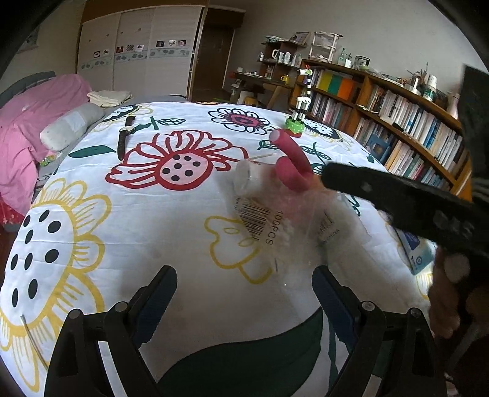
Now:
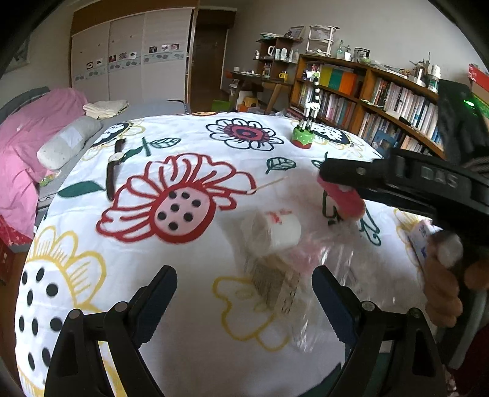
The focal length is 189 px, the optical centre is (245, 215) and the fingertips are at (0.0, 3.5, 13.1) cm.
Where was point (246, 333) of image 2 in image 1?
[230, 263]
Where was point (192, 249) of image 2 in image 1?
[190, 195]
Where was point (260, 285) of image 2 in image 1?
[247, 221]
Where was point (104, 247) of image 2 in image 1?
[111, 191]
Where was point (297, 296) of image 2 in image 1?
[279, 233]
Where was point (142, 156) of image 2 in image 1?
[151, 130]
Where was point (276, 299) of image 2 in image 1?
[260, 232]
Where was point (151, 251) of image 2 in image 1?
[153, 195]
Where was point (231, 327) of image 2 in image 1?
[217, 256]
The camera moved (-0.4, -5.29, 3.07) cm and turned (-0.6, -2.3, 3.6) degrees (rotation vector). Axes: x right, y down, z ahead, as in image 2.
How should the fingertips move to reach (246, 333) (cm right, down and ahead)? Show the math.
Same point in image 1: (230, 263)
Lens distortion: too large to triangulate
Depth by eye ≈ 12.7 cm
Right of the camera ≈ 0.0 cm
Down from the camera ≈ 9.2 cm
Offset = (right, down, depth) - fingertips = (0.0, 9.2, 12.7) - (0.0, 3.5, 13.1) = (0.0, 5.7, -0.4) cm
Between the fingers? no
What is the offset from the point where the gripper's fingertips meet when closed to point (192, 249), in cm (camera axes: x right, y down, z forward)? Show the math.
Same point in image 1: (190, 195)
Lens distortion: small
Without the rotation = (190, 195) rotated by (0.6, 2.3, -3.6) degrees = (197, 196)
Parallax in y = 196 - 249 = -53 px
Pixels from centre = 196 - 215 = -19 px
Depth = (focal length * move down - pixels from centre * move ahead) / parallax = (189 * (-5.29) - (-19) * 3.07) / (-53) = (-999.81 - (-58.33)) / (-53) = -941.48 / (-53) = 17.8 cm
Right of the camera ≈ -5.2 cm
Down from the camera ≈ 3.4 cm
Offset = (right, down, depth) - fingertips = (-5.2, 3.4, 17.8) - (0.0, 3.5, 13.1) = (-5.2, -0.1, 4.7) cm
Between the fingers? no
